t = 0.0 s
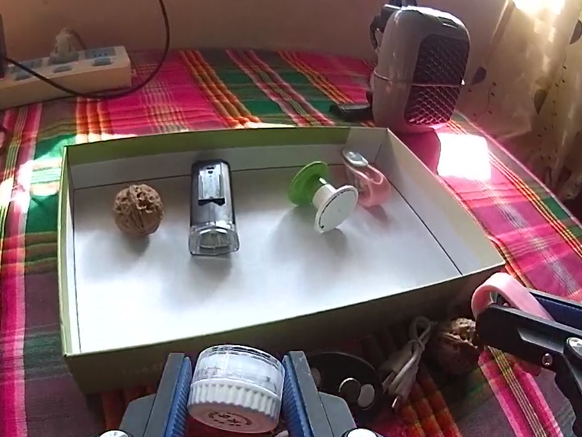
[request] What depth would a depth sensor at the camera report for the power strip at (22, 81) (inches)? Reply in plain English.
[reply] Along the camera's viewing axis, the power strip at (22, 81) is 13 inches out.
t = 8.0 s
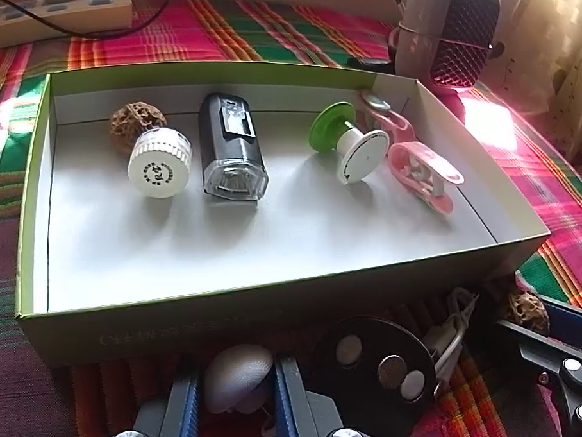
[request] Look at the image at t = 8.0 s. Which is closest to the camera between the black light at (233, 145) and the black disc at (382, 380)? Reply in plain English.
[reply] In the depth comparison of the black light at (233, 145) and the black disc at (382, 380), the closer one is the black disc.
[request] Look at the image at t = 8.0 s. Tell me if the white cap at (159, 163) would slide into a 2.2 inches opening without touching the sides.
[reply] yes
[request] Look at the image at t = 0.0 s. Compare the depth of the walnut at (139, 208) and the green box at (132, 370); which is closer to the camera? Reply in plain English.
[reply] Between the walnut at (139, 208) and the green box at (132, 370), the lens is nearest to the green box.
